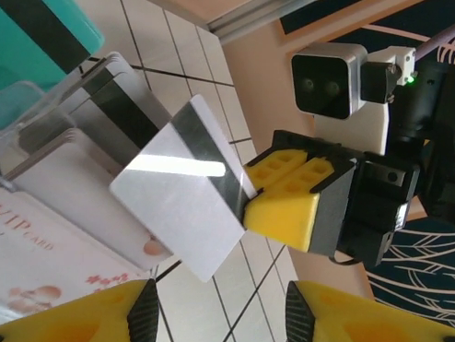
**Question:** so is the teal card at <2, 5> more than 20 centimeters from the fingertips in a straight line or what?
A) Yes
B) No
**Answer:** B

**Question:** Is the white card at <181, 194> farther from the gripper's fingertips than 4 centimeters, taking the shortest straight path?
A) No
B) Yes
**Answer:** B

